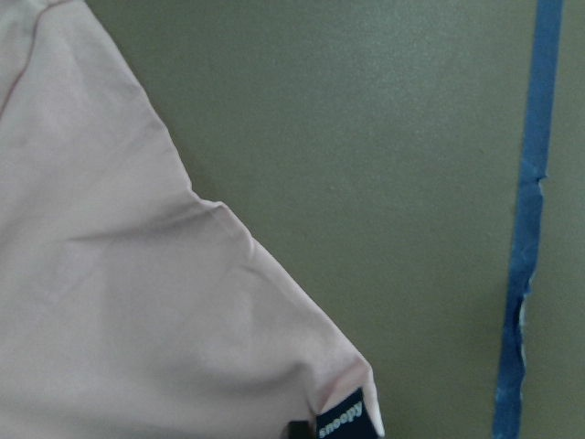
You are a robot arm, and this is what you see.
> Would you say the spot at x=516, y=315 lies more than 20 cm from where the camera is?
no
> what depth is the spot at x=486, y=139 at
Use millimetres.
approx. 167 mm
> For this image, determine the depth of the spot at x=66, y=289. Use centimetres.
approx. 16 cm
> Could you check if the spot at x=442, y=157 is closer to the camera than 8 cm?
no
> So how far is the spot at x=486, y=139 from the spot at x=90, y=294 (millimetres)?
approx. 167 mm
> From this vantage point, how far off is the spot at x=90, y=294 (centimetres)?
approx. 16 cm
